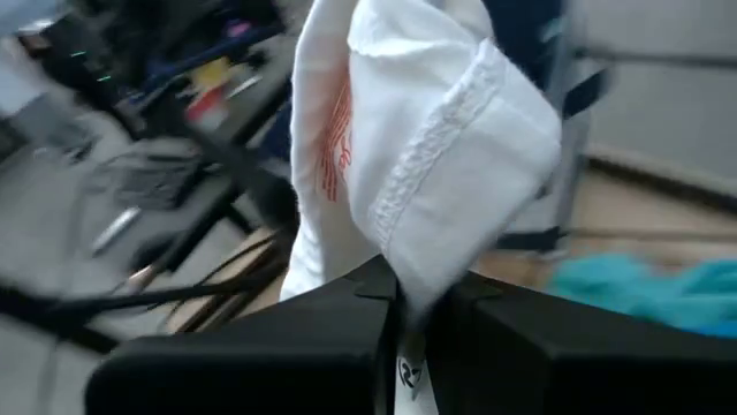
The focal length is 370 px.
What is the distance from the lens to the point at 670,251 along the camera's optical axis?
43.3 centimetres

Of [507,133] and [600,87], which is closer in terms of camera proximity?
[507,133]

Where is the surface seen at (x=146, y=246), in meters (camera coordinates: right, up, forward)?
(-0.518, -0.085, 0.858)

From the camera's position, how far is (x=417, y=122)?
0.078m

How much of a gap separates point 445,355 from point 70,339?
70.3cm

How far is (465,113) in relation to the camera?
72 mm

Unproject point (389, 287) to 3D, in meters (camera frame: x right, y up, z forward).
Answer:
(0.004, -0.014, 0.069)

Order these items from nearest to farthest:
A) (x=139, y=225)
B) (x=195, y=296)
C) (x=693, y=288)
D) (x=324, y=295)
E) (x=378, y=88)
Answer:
(x=324, y=295) → (x=378, y=88) → (x=693, y=288) → (x=195, y=296) → (x=139, y=225)

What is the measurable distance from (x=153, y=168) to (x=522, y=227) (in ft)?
3.842

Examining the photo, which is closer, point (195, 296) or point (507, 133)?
point (507, 133)

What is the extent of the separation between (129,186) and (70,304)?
0.778 meters

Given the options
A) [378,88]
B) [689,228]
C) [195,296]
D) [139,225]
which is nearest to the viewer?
[378,88]

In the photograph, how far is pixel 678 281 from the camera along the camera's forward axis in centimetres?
32.7

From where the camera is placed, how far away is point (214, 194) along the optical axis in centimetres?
94.7

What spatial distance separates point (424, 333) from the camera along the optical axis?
0.087m

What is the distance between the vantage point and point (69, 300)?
553 millimetres

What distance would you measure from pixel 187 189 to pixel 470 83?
3.543 ft

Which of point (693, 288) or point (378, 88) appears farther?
point (693, 288)

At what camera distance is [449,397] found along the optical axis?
0.243ft

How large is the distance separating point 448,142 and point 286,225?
650mm

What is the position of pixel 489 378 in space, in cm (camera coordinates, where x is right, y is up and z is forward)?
(1.8, -2.5, 5.5)

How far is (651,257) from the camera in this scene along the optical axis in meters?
0.440

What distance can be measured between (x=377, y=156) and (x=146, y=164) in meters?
1.411
